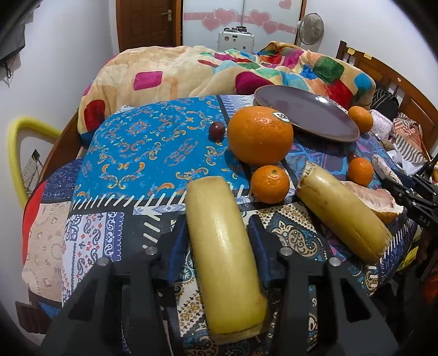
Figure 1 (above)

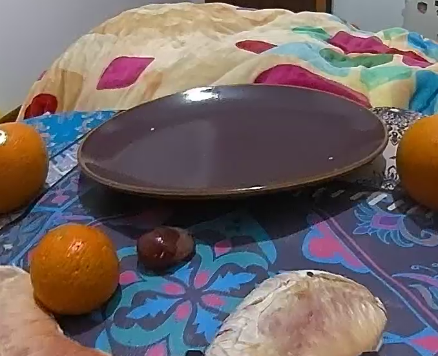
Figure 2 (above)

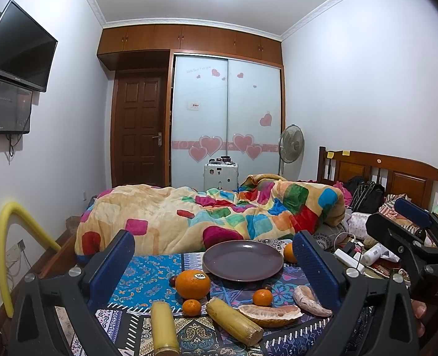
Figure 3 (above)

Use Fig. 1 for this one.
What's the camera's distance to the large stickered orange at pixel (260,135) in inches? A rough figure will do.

around 5 inches

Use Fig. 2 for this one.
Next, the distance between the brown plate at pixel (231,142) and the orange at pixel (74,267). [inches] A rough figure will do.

around 6 inches

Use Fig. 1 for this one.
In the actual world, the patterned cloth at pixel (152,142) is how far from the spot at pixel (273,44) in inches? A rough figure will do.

around 45 inches

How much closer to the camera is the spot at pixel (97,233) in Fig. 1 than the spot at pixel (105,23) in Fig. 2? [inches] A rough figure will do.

29 inches

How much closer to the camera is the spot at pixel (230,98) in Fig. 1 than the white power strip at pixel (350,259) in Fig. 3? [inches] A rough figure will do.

13 inches

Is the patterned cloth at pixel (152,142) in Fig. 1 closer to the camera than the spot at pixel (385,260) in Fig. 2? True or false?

false

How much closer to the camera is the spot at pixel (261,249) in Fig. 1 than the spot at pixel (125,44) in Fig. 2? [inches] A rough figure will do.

25 inches

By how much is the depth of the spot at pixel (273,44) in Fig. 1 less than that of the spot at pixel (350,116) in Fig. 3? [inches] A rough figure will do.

21 inches

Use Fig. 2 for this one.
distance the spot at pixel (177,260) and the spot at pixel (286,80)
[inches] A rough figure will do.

around 14 inches

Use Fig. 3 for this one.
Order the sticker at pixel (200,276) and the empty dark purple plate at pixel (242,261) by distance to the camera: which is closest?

the sticker

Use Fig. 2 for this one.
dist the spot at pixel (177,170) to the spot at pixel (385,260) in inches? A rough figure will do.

around 5 inches

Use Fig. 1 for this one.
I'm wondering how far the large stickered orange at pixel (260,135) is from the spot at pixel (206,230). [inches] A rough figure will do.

around 3 inches

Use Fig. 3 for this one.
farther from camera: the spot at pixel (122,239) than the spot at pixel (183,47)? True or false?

false

